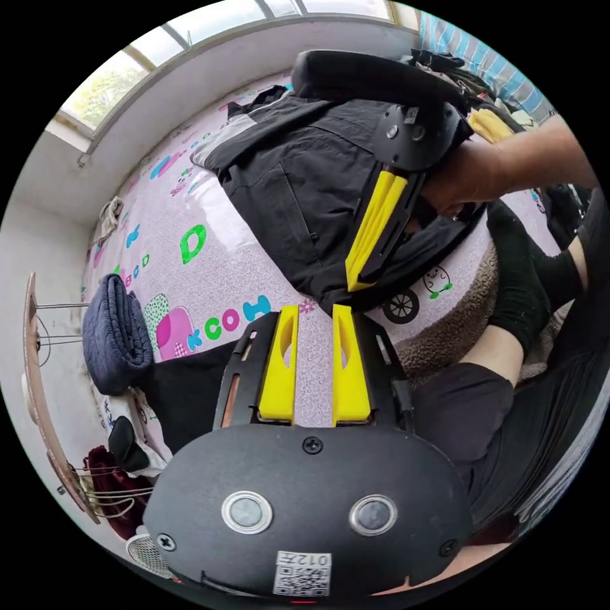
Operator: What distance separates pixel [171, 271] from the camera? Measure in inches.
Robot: Around 13.6 inches
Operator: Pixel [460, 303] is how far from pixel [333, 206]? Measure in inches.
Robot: Around 9.4 inches
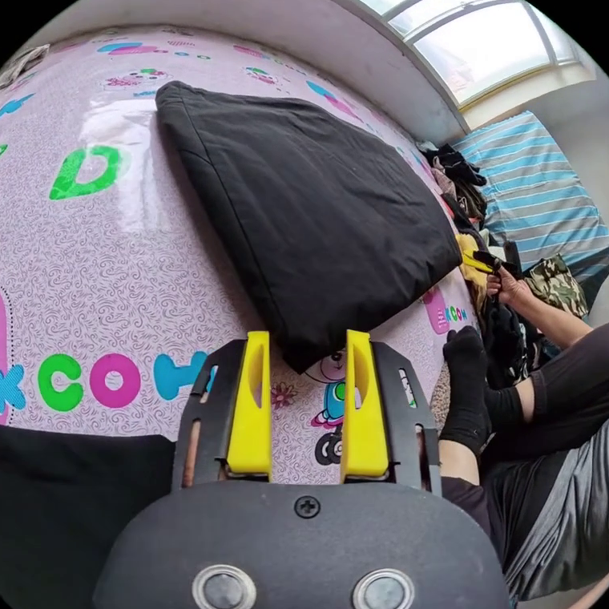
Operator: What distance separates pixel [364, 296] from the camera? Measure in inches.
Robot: Around 8.5 inches
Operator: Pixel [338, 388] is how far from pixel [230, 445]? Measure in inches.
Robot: Around 7.1 inches
